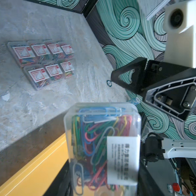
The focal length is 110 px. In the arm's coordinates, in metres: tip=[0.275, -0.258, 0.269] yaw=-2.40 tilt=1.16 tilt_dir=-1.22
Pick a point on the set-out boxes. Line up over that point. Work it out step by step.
Set-out boxes: pixel (53, 71)
Going straight down, the gripper lands at: (33, 167)
Offset right in the image ≈ -0.021 m (measured in the arm's xy plane; from this camera angle, the point appears right of the landing spot)
Offset up in the image ≈ 0.262 m
Image right, in the arm's axes = (cos(yaw), sin(yaw)) = (cos(-2.40), sin(-2.40)) = (-0.737, -0.675)
Image up, in the arm's axes = (-sin(yaw), cos(yaw)) = (0.675, -0.737)
Move = offset right × image right + offset up × image up = -0.021 × (-0.737, -0.675) + 0.262 × (0.675, -0.737) = (0.192, -0.179) m
Goal = tip + move = (0.275, -0.258) + (0.192, -0.179) = (0.467, -0.437) m
Length of the move = √(0.192² + (-0.179)²) = 0.262 m
Lined up before moving (within 0.02 m)? 0.262 ≥ 0.02, so no
